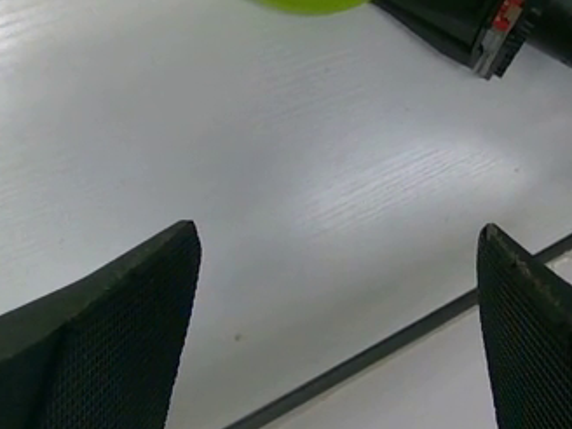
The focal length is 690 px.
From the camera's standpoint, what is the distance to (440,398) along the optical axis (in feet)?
1.43

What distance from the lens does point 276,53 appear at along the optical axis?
0.36m

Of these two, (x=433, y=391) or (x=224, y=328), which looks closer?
(x=224, y=328)

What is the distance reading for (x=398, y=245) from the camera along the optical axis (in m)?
0.41

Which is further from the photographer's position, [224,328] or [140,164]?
[224,328]

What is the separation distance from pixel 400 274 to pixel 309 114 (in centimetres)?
11.4

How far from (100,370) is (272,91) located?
277mm

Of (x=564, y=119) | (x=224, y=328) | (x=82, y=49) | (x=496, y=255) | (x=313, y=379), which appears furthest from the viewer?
(x=564, y=119)

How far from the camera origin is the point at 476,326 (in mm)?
432

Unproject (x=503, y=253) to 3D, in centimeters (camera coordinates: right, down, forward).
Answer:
(3.9, 0.7, 12.0)

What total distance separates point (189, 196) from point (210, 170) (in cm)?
1.7

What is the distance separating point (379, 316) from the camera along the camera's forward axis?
1.358ft

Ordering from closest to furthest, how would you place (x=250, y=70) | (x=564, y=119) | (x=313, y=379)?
(x=250, y=70), (x=313, y=379), (x=564, y=119)

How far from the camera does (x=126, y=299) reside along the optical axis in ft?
0.36

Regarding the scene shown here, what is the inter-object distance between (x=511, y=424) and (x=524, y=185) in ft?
1.13

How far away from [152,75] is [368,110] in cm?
12.0

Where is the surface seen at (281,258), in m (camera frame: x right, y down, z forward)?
(-0.002, 0.024, 0.384)

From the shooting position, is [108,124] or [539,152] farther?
[539,152]

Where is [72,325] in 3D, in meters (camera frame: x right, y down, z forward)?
(-0.027, 0.014, 0.094)

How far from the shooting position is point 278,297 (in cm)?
38.8

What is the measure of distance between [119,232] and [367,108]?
14.8 cm

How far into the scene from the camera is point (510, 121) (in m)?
0.42

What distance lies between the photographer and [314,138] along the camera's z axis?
14.82 inches
